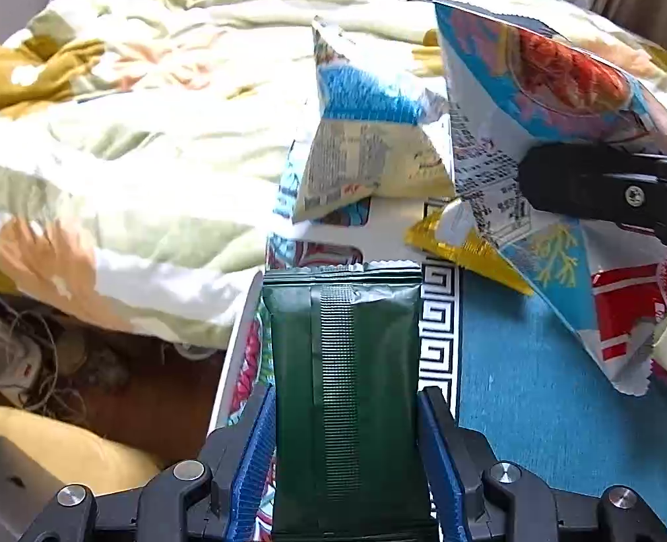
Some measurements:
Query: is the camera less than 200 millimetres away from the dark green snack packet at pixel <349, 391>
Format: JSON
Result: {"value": true}
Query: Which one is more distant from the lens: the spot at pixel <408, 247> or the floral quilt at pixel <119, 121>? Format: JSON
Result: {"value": "floral quilt at pixel <119, 121>"}
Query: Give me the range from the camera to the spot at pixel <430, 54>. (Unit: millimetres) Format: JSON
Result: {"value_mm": 732}
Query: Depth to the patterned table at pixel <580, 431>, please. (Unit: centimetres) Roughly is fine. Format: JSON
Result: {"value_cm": 21}
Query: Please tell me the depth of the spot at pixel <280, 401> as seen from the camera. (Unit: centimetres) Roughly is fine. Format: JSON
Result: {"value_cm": 12}
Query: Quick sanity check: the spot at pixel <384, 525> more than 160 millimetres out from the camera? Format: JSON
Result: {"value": false}
